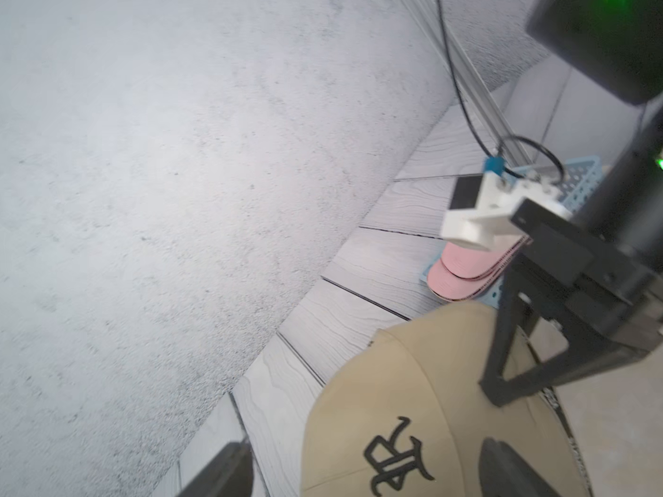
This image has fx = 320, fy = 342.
Out of the spot at pixel (310, 384) and the spot at pixel (595, 264), closest to the camera is the spot at pixel (595, 264).
Out of the spot at pixel (55, 22) and the spot at pixel (662, 490), closest to the camera is the spot at pixel (662, 490).
Comparing the spot at pixel (45, 357) and the spot at pixel (582, 47), the more distant object is the spot at pixel (45, 357).
The estimated depth of the spot at pixel (89, 203) from the camera is 0.481 metres.
The actual distance between the spot at pixel (595, 264) and the spot at pixel (89, 203) is close to 0.576 metres.
